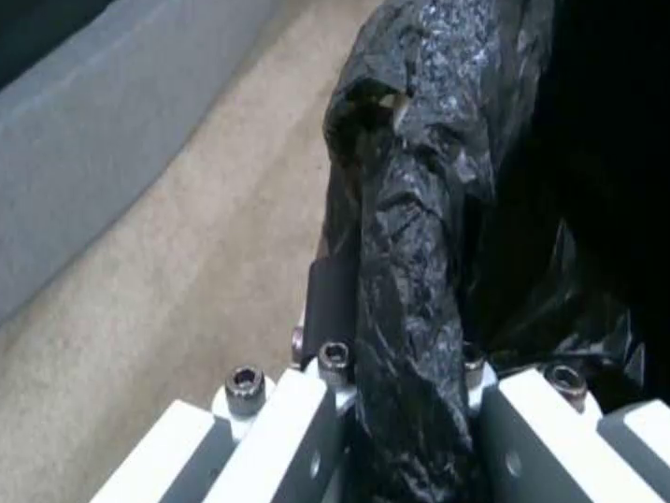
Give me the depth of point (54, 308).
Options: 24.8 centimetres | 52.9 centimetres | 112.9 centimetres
52.9 centimetres
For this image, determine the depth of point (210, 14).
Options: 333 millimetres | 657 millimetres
657 millimetres
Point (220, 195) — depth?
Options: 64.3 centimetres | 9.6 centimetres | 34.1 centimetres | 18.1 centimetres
64.3 centimetres
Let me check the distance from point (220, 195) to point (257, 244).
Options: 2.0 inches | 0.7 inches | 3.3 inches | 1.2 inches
3.3 inches
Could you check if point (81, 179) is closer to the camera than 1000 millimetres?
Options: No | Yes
Yes
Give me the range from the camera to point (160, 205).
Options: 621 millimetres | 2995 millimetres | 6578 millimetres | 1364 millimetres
621 millimetres
